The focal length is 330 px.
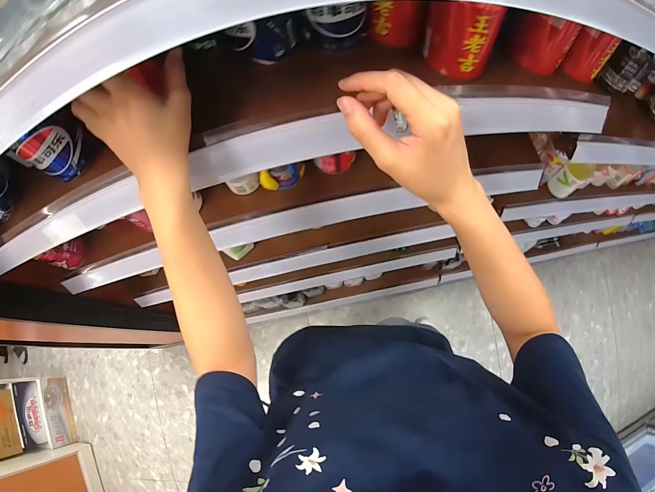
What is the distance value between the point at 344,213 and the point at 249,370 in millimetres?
265

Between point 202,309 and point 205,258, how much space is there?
50mm

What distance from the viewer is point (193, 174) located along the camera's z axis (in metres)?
0.302

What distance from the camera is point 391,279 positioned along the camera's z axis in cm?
129.1

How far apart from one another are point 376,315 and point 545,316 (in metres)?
1.242

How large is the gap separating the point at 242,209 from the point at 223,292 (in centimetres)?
26.3

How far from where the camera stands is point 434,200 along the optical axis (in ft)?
0.794

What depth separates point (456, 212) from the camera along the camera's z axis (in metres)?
0.247

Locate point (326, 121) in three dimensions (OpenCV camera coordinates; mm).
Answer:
(0, -109, 277)

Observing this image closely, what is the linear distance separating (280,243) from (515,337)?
0.533 metres

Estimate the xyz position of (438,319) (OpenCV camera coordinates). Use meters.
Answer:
(0.504, 0.318, 1.425)

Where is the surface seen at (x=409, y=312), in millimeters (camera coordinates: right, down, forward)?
(378, 296, 1466)

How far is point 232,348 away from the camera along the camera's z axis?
1.016ft

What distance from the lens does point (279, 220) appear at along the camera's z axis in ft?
1.594

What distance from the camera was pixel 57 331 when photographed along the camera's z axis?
4.555ft

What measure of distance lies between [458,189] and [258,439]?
27.0cm

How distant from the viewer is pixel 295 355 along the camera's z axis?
0.487m

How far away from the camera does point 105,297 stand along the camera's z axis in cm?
69.1
